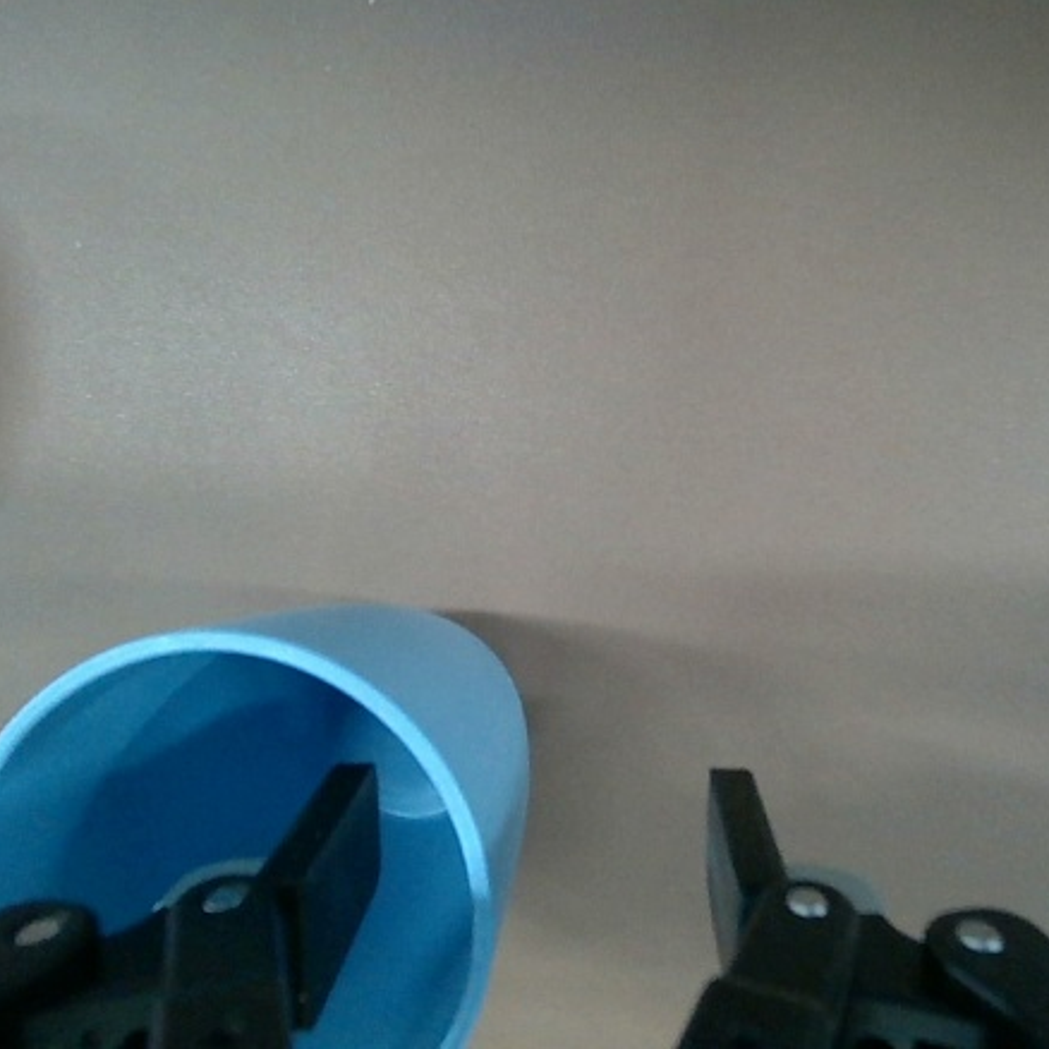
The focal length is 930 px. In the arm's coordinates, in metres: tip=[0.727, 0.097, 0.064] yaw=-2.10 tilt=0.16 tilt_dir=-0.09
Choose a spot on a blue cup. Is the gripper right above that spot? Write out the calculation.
Blue cup: pixel (168, 760)
Going straight down, the gripper lands at: (548, 815)
Error right in the image ≈ -0.075 m
Error up in the image ≈ 0.007 m
Image right, in the arm's axes = (cos(yaw), sin(yaw)) = (cos(-2.10), sin(-2.10)) = (-0.505, -0.863)
Image up, in the arm's axes = (-sin(yaw), cos(yaw)) = (0.863, -0.505)
Move = error right × image right + error up × image up = -0.075 × (-0.505, -0.863) + 0.007 × (0.863, -0.505) = (0.044, 0.061) m
New position = tip + move = (0.727, 0.097) + (0.044, 0.061) = (0.771, 0.158) m
Length of the move = √(0.044² + 0.061²) = 0.075 m
Lined up (within 0.02 m)? 0.075 ≥ 0.02, so no
